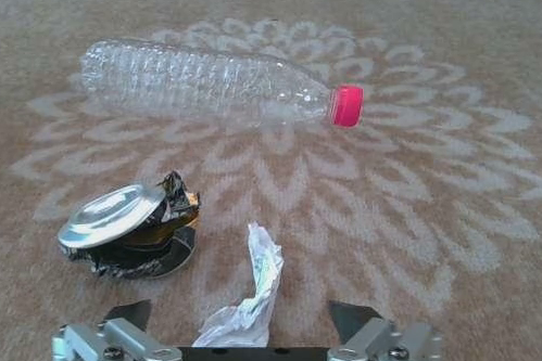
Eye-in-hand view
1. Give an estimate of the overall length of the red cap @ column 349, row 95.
3.1 cm
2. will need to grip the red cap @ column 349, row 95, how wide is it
2.0 cm
